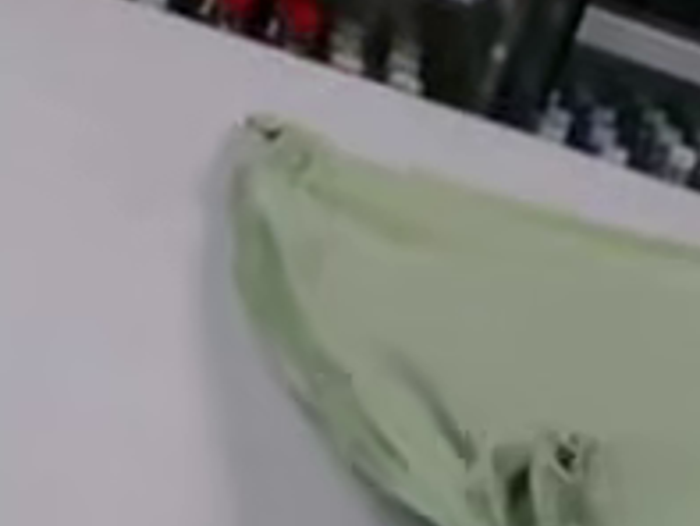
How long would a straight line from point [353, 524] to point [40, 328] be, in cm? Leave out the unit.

10.8

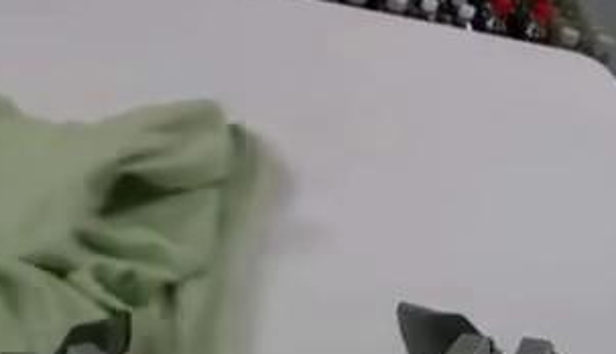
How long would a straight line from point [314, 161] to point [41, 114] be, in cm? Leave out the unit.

15.3

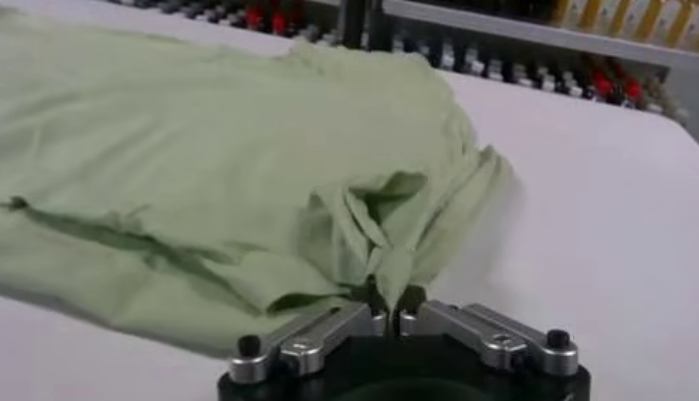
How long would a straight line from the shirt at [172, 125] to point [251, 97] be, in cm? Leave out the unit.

8.3

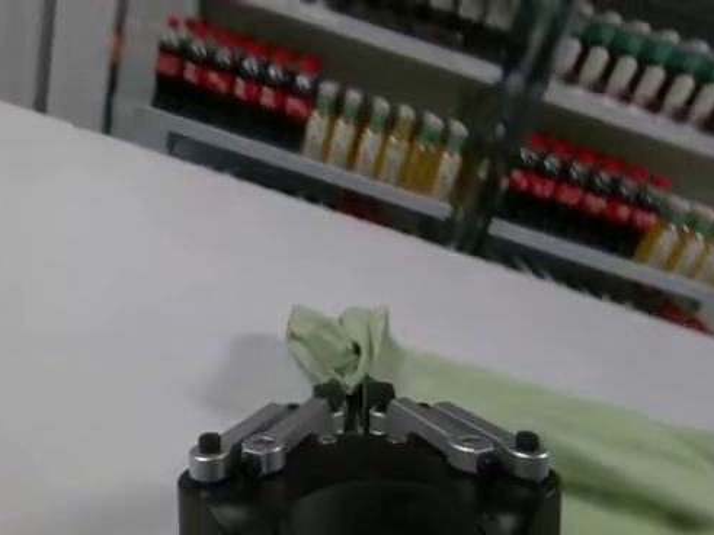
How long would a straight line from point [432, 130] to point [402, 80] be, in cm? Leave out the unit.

30.7

